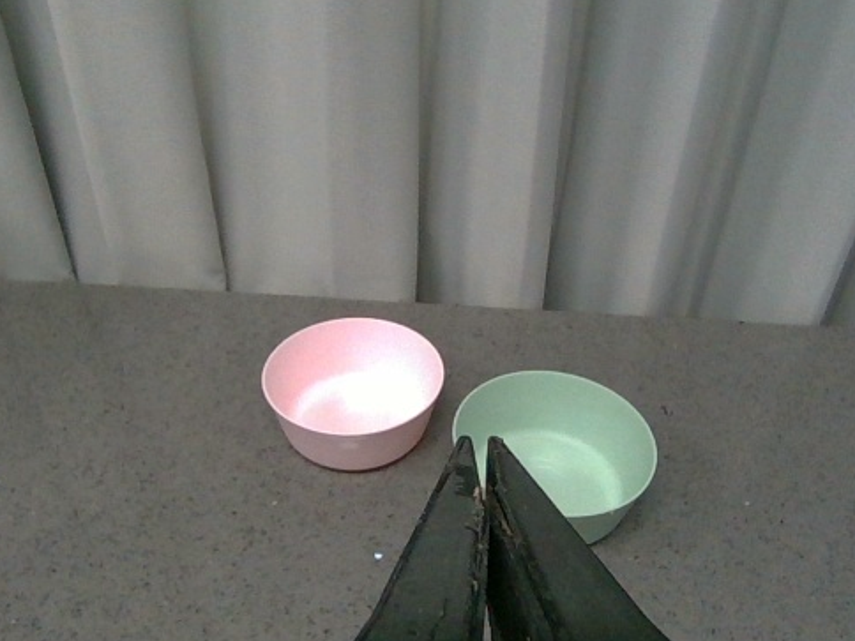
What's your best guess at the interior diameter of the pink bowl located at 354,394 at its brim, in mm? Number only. 114
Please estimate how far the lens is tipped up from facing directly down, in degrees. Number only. 55
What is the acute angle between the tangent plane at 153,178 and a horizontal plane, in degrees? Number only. 83
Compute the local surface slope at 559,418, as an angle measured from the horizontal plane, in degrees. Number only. 69
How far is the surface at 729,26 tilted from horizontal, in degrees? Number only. 88
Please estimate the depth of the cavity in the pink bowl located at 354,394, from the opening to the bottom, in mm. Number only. 44
